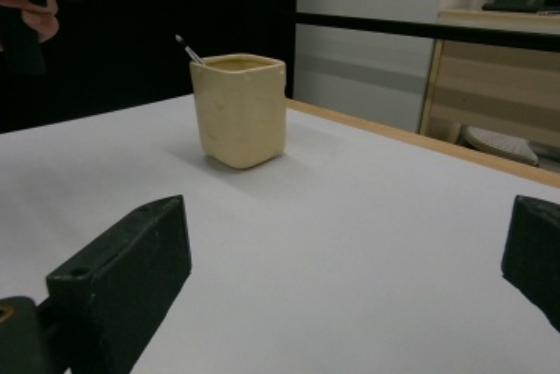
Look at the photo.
How wide is the cup, so I know how far to open the claw, in inches?
3.8 inches
Estimate depth: the cup. Measure in inches.
12.8 inches
